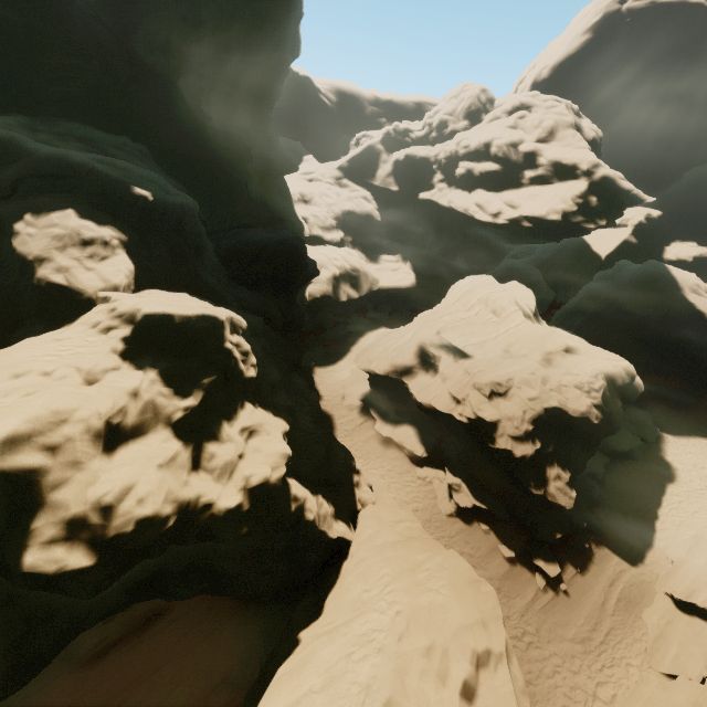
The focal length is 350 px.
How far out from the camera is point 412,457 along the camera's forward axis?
20781mm

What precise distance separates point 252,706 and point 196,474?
18.4 ft

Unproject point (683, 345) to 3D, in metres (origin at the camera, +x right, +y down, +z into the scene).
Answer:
(28.06, -0.70, 30.08)

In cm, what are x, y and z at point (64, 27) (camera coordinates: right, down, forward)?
(-1530, -1729, 1872)

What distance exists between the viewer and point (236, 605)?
14.0 m

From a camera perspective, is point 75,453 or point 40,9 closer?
point 75,453

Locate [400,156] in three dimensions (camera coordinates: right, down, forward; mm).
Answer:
(6354, -26688, 47844)

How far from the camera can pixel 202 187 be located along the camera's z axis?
23.4 metres

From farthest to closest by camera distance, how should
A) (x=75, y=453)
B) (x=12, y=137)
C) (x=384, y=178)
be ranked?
1. (x=384, y=178)
2. (x=12, y=137)
3. (x=75, y=453)

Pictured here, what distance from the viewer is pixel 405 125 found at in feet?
175

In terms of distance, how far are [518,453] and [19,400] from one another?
747 inches

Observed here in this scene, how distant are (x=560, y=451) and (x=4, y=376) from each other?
22.2m

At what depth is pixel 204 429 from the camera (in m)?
10.2

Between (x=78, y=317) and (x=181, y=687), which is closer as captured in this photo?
(x=78, y=317)

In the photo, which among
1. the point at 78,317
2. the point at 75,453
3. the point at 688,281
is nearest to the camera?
the point at 75,453

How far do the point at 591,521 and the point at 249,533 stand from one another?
1730cm

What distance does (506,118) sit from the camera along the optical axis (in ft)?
141

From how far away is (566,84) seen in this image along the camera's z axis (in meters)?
72.9

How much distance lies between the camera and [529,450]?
1800 cm

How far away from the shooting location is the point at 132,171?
15.6 metres

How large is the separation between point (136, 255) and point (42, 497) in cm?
975

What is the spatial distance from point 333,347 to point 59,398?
26.6m
